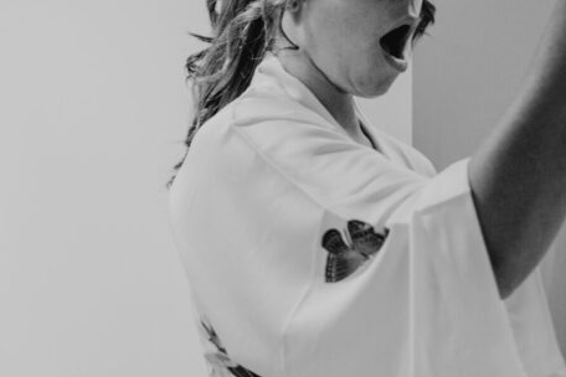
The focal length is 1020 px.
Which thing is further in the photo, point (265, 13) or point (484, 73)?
point (484, 73)

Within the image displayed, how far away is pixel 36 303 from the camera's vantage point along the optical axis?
1746 millimetres

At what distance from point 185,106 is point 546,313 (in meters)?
0.98

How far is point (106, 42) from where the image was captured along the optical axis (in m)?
1.64

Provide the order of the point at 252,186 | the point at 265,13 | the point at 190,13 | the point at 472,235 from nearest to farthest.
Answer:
1. the point at 472,235
2. the point at 252,186
3. the point at 265,13
4. the point at 190,13

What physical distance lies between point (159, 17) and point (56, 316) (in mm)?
524

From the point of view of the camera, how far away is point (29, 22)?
1.73 m

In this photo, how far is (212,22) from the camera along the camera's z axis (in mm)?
1241

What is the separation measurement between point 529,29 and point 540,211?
101 centimetres

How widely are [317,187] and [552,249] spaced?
84cm

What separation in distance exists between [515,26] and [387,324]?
1005 mm

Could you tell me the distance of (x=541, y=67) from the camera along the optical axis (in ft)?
1.95

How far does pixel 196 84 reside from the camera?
1.22 meters

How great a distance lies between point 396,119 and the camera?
4.53 feet

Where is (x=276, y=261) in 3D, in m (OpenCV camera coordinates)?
(0.00, 0.05, 0.74)

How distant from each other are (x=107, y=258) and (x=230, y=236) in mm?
921

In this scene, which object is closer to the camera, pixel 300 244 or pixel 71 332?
pixel 300 244

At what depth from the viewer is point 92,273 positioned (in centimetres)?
167

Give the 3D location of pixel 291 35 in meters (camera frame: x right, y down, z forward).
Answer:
(0.01, -0.15, 0.97)

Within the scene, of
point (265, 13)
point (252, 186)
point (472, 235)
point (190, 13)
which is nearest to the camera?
point (472, 235)

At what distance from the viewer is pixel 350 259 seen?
691 millimetres

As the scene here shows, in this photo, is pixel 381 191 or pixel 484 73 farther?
pixel 484 73

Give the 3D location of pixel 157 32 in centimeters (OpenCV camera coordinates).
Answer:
(-19, -24, 159)
